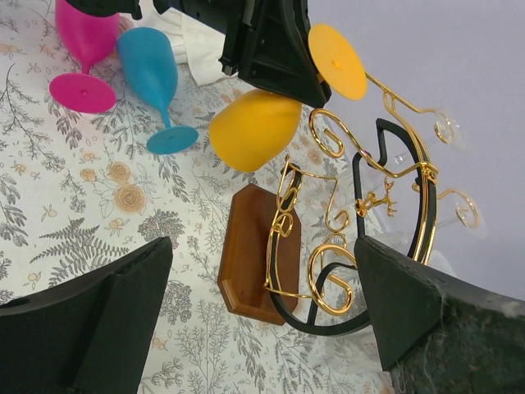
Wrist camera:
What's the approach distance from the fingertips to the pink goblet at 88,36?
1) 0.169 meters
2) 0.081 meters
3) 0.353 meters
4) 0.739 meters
3
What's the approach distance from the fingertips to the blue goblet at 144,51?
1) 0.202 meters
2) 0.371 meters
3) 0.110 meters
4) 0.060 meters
2
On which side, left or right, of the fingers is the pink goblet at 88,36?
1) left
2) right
1
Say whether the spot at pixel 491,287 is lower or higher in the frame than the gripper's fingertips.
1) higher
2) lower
2
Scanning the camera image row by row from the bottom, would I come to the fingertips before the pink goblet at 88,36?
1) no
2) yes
2
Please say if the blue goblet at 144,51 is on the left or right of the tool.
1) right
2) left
2
